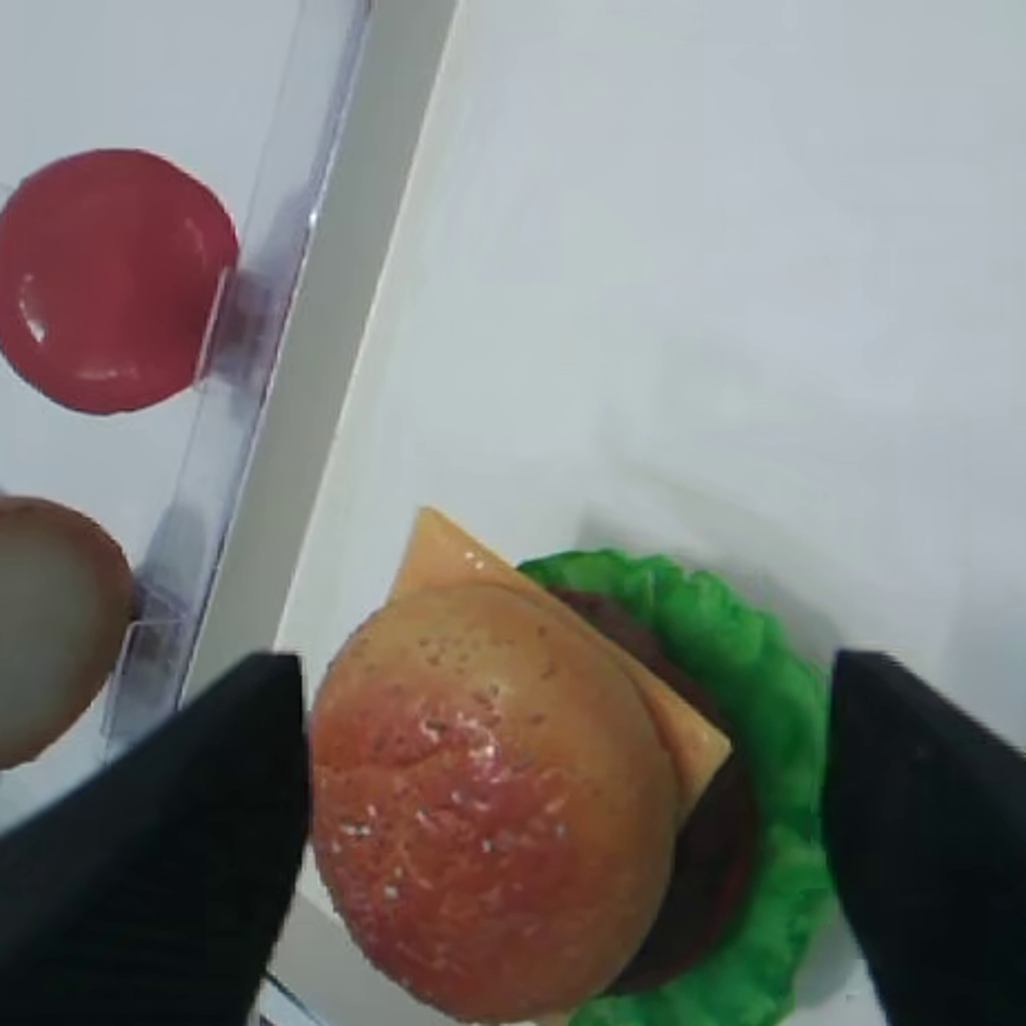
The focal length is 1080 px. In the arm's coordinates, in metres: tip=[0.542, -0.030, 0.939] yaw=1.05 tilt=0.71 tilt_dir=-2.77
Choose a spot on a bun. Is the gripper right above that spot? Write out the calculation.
Bun: at (500, 793)
Going straight down, the gripper lands at: (929, 635)
Gap right in the picture ≈ -0.048 m
Gap up in the picture ≈ -0.024 m
Picture right, in the arm's axes = (cos(yaw), sin(yaw)) = (cos(1.05), sin(1.05)) = (0.498, 0.867)
Picture up, in the arm's axes = (-sin(yaw), cos(yaw)) = (-0.867, 0.498)
Move = gap right · picture right + gap up · picture up = -0.048 · (0.498, 0.867) + (-0.024) · (-0.867, 0.498) = (-0.003, -0.054) m
Goal = tip + move = (0.542, -0.030) + (-0.003, -0.054) = (0.539, -0.084) m
Length of the move = √((-0.003)² + (-0.054)²) = 0.054 m
Lined up (within 0.02 m)? 0.054 ≥ 0.02, so no
